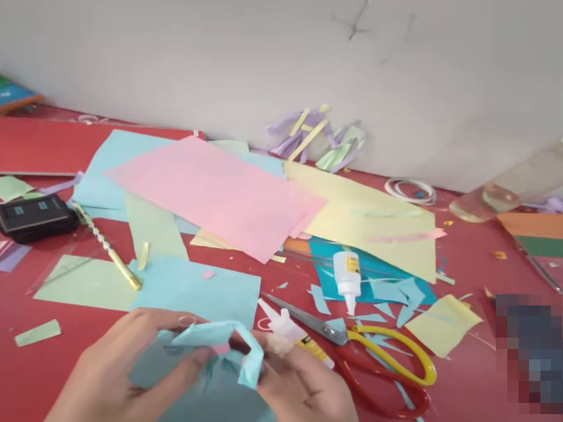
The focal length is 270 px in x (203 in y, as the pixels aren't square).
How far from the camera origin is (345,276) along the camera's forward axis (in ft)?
1.145

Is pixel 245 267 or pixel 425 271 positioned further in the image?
pixel 425 271

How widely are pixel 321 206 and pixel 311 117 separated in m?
0.201

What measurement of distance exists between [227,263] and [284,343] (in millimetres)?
151

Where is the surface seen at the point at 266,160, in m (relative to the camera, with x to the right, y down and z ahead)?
(-0.032, -0.120, 0.523)

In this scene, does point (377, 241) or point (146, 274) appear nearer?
point (146, 274)

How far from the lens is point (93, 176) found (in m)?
0.341

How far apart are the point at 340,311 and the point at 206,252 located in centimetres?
18.4

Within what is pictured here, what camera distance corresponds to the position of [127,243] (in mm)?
292

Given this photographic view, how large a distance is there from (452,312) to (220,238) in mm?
322

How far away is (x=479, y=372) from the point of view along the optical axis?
0.333m

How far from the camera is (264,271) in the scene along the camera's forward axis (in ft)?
1.081

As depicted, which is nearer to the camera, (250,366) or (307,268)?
(250,366)

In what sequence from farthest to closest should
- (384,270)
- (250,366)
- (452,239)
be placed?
(452,239) → (384,270) → (250,366)

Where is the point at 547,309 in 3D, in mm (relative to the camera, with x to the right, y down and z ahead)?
(346, 179, 434)

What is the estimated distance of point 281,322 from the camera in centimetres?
26.4

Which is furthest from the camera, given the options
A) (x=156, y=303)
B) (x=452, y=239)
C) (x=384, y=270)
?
(x=452, y=239)

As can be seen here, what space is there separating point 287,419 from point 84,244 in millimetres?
285

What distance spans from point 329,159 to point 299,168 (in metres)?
0.060

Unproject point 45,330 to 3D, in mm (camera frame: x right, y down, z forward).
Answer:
(-209, 141, 191)

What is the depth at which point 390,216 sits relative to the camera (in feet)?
1.676

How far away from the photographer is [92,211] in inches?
12.06

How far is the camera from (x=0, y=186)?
290 millimetres
